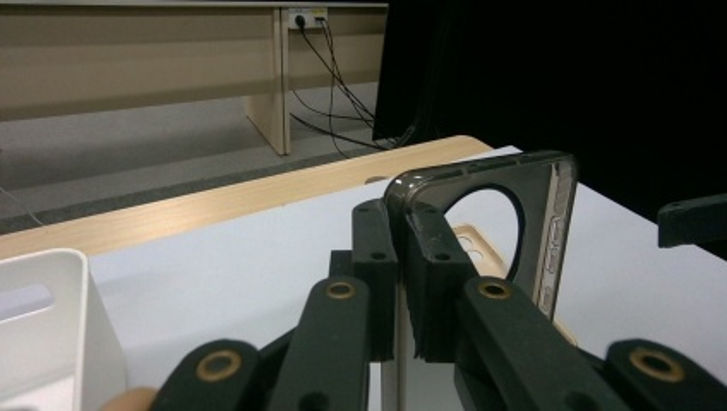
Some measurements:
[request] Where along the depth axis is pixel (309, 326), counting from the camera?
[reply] Roughly 6.2 cm from the viewpoint.
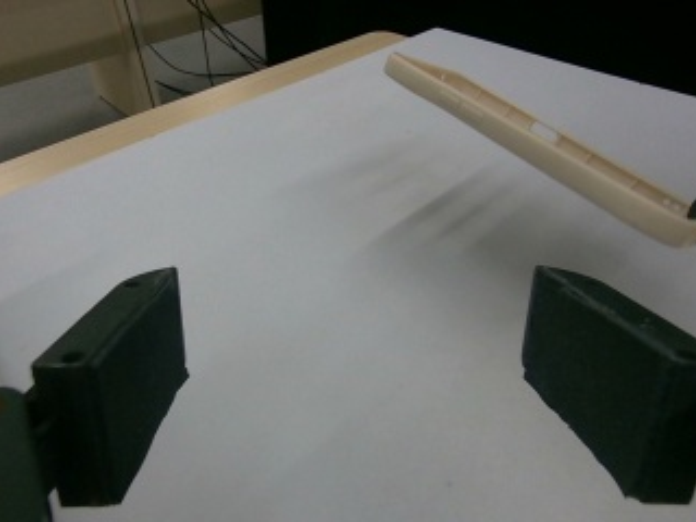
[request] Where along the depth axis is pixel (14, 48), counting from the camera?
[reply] Roughly 130.3 cm from the viewpoint.
